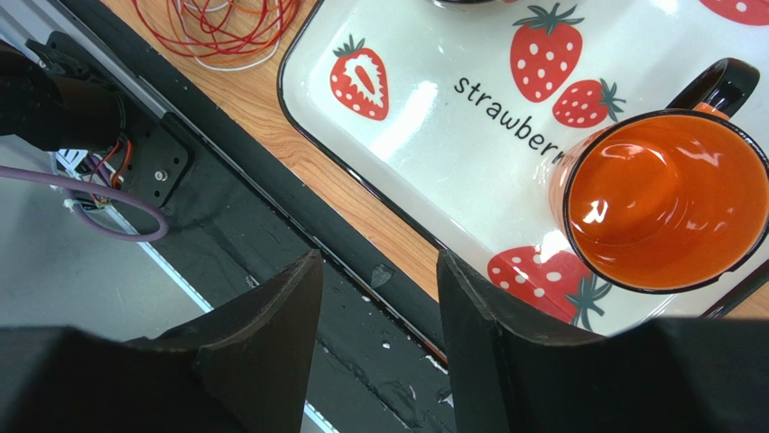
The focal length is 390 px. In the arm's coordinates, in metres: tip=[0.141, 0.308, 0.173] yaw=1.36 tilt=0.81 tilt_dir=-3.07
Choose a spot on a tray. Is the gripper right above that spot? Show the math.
Tray: at (449, 139)
Where the gripper would land: (438, 214)
Error right in the picture ≈ 0.007 m
Error up in the picture ≈ 0.058 m
Picture right, in the arm's axes = (cos(yaw), sin(yaw)) = (cos(1.36), sin(1.36)) = (0.209, 0.978)
Picture up, in the arm's axes = (-sin(yaw), cos(yaw)) = (-0.978, 0.209)
Move = error right × picture right + error up × picture up = 0.007 × (0.209, 0.978) + 0.058 × (-0.978, 0.209) = (-0.055, 0.019) m
New position = tip + move = (0.141, 0.308) + (-0.055, 0.019) = (0.086, 0.327) m
Length of the move = √((-0.055)² + 0.019²) = 0.058 m
Lined up (within 0.02 m)? 0.058 ≥ 0.02, so no
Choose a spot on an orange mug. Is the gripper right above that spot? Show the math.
Orange mug: at (661, 182)
Where the gripper would land: (438, 214)
Error right in the picture ≈ 0.146 m
Error up in the picture ≈ 0.026 m
Picture right, in the arm's axes = (cos(yaw), sin(yaw)) = (cos(1.36), sin(1.36)) = (0.209, 0.978)
Picture up, in the arm's axes = (-sin(yaw), cos(yaw)) = (-0.978, 0.209)
Move = error right × picture right + error up × picture up = 0.146 × (0.209, 0.978) + 0.026 × (-0.978, 0.209) = (0.005, 0.148) m
New position = tip + move = (0.141, 0.308) + (0.005, 0.148) = (0.146, 0.456) m
Length of the move = √(0.005² + 0.148²) = 0.148 m
Lined up (within 0.02 m)? 0.148 ≥ 0.02, so no
